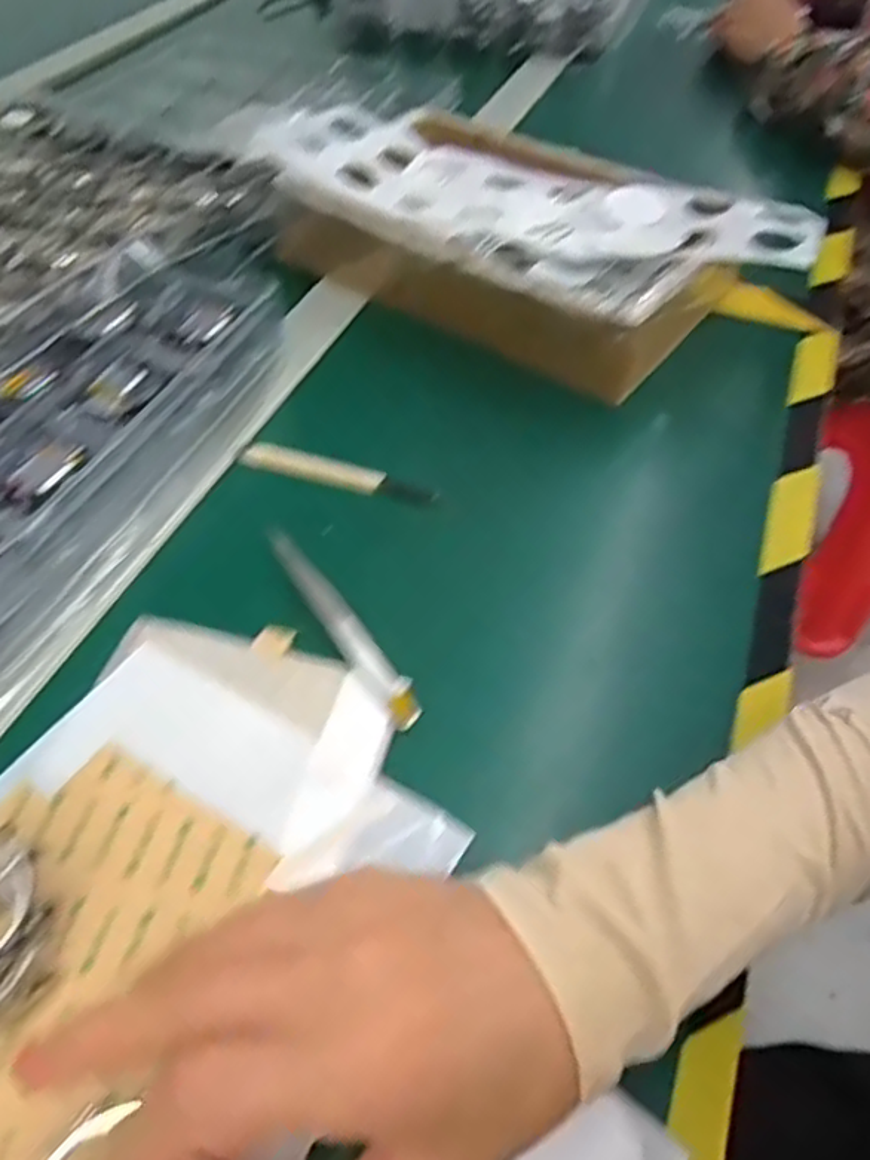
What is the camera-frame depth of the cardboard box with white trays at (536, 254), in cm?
57.5
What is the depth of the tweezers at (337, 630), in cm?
39.2
